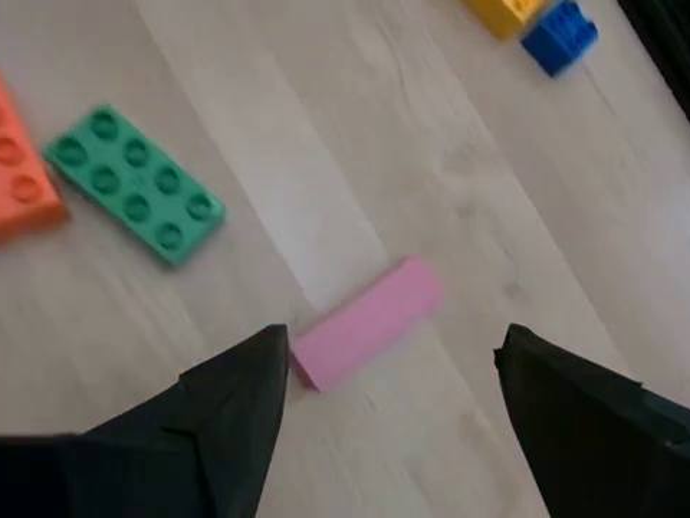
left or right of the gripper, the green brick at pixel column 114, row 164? left
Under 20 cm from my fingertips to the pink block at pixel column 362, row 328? yep
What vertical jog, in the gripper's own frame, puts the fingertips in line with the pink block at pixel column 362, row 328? down: 45 mm
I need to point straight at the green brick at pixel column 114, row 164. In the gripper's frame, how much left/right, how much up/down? left: 103 mm and up: 28 mm
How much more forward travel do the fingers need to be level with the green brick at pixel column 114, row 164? around 84 mm
